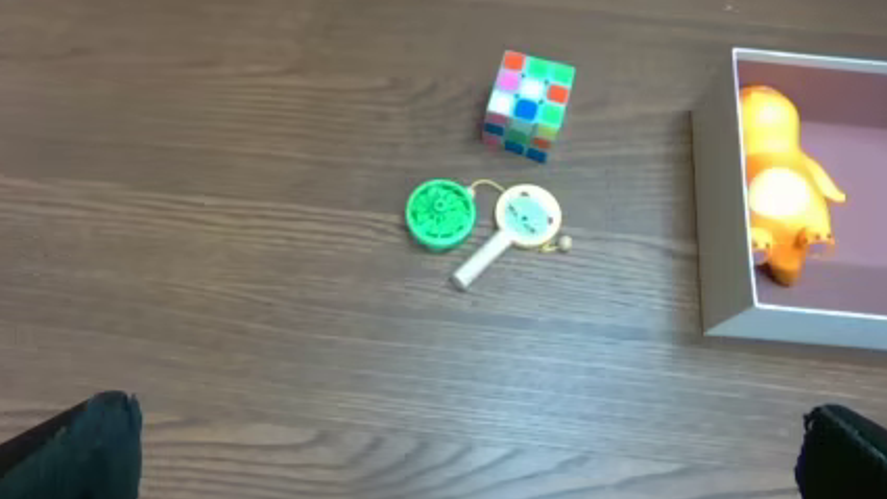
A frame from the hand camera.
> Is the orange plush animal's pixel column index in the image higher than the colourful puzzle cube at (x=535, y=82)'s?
Yes.
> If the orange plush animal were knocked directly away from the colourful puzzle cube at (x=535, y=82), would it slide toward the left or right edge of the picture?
Right.
